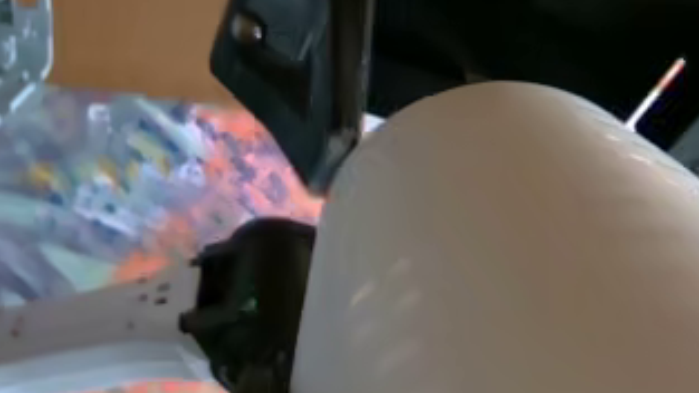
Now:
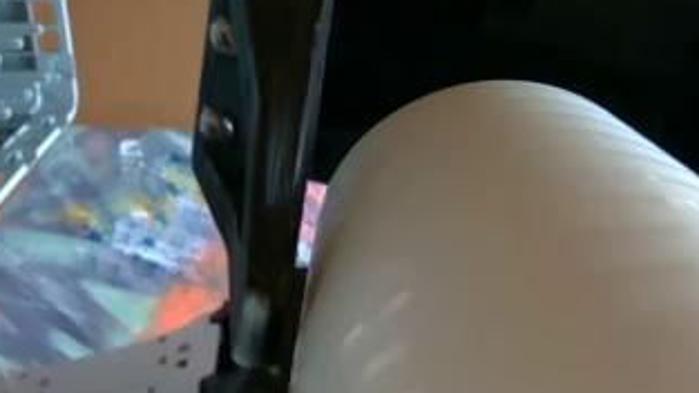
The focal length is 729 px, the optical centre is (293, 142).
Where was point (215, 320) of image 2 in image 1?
[196, 263]
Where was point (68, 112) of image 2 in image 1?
[41, 69]
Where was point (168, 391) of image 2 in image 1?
[147, 326]
